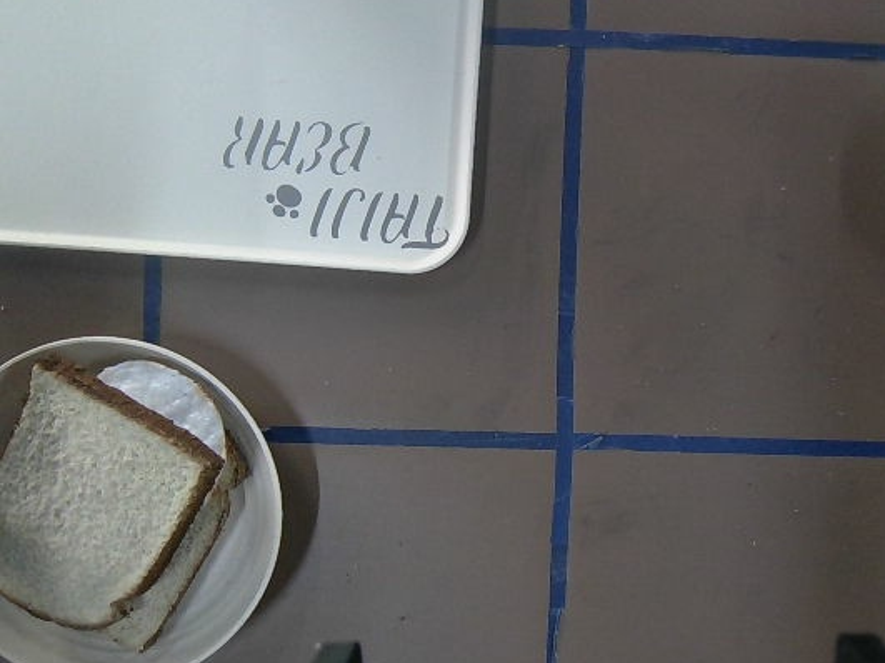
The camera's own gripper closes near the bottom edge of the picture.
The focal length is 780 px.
To grasp the plate at x=227, y=588, the jaws have to slide left.
The plate at x=227, y=588 appears at a camera distance of 45.7 cm.
